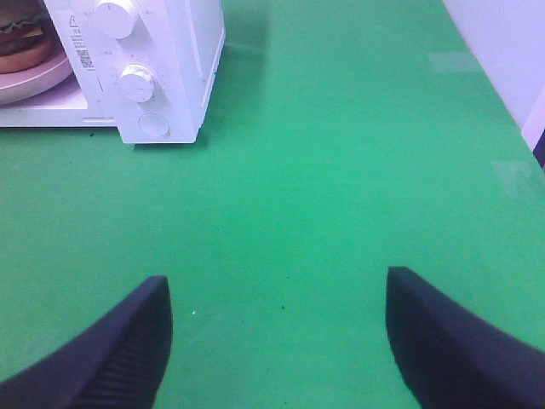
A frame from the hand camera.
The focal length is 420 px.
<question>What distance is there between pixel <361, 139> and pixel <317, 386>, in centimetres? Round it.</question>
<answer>approx 31 cm</answer>
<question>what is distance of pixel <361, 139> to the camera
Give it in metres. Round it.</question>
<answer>Roughly 0.55 m.</answer>
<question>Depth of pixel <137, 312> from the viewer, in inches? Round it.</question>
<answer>Roughly 4 in.</answer>
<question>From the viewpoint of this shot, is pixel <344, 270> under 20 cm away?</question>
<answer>no</answer>
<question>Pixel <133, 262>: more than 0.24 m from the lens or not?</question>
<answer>yes</answer>
